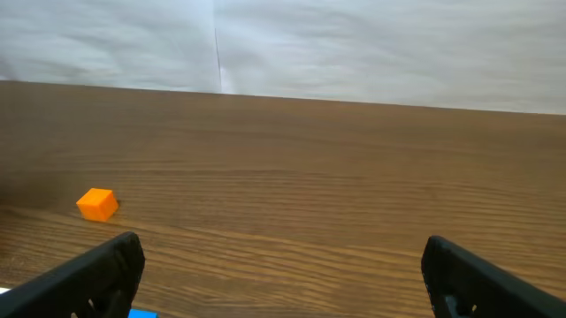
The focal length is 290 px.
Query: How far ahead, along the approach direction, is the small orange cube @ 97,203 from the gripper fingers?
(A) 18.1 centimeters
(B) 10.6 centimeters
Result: (A) 18.1 centimeters
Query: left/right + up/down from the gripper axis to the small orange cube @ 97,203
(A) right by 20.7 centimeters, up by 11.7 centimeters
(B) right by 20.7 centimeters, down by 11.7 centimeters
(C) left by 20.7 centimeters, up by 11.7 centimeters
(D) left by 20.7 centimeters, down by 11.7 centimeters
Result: (D) left by 20.7 centimeters, down by 11.7 centimeters
